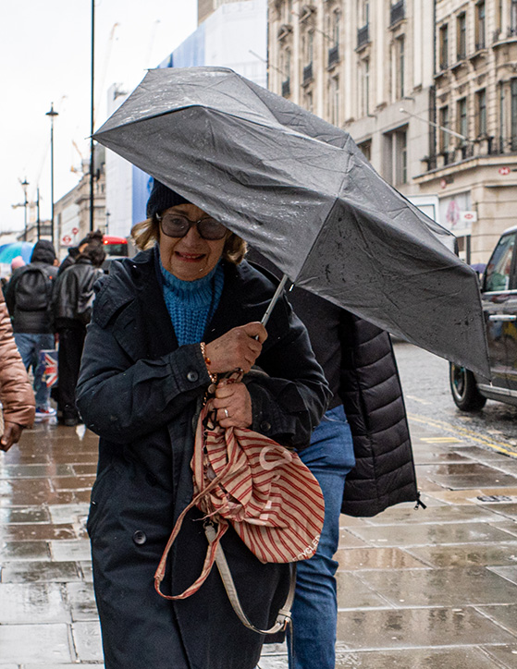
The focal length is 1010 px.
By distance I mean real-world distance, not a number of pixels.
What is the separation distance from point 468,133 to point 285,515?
124 ft

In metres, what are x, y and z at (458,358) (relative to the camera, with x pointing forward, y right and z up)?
(2.32, 0.46, -0.06)

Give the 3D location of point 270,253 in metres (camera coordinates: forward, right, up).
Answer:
(2.12, 0.03, 0.17)

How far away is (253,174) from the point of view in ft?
7.21

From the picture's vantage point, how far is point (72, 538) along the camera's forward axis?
5.81 m

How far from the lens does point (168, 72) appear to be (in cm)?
260

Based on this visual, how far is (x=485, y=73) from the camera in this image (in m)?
37.3

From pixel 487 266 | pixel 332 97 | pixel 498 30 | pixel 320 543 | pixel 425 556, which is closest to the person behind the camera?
pixel 320 543

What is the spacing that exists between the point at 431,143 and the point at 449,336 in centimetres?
4054

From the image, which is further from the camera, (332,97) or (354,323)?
(332,97)

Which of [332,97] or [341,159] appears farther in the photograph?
[332,97]

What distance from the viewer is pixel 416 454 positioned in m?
9.05

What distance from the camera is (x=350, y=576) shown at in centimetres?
511

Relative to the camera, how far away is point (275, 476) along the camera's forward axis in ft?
8.28

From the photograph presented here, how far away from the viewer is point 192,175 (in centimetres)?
222

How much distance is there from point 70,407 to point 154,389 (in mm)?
8706

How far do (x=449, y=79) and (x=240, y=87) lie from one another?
3955 cm

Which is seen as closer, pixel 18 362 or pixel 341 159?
pixel 341 159

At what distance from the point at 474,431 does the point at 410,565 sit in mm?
5557

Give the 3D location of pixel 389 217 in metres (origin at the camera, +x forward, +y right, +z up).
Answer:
(2.25, 0.29, 0.26)

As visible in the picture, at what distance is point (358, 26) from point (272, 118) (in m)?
48.8

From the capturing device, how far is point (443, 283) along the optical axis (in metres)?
2.30

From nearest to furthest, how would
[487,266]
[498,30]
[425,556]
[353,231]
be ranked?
[353,231]
[425,556]
[487,266]
[498,30]
